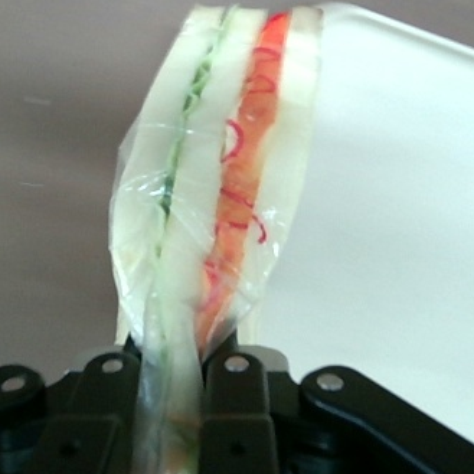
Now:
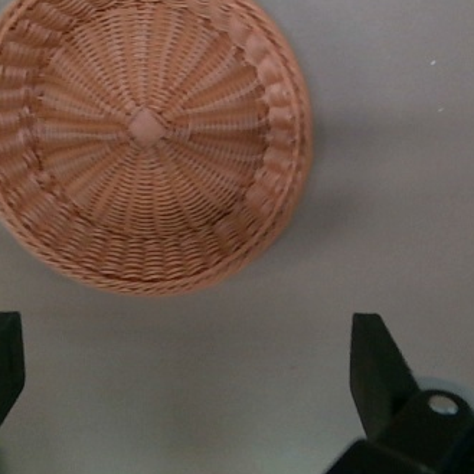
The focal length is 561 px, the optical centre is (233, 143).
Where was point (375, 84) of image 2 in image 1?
out of view
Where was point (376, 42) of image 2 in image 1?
out of view
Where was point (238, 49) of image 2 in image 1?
out of view
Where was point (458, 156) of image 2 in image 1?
[42, 271]
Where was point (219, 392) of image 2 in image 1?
out of view
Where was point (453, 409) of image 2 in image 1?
on the gripper
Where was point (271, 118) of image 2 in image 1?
out of view
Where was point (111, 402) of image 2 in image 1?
out of view
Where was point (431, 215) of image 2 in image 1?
out of view
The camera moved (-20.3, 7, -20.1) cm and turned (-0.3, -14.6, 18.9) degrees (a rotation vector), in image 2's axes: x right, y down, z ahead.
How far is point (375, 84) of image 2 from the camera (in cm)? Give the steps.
Match in image 1: out of view, so can't triangulate
Estimated depth ~ 49.9 cm
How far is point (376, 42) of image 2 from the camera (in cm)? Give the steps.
Match in image 1: out of view, so can't triangulate
Estimated depth ~ 49.0 cm
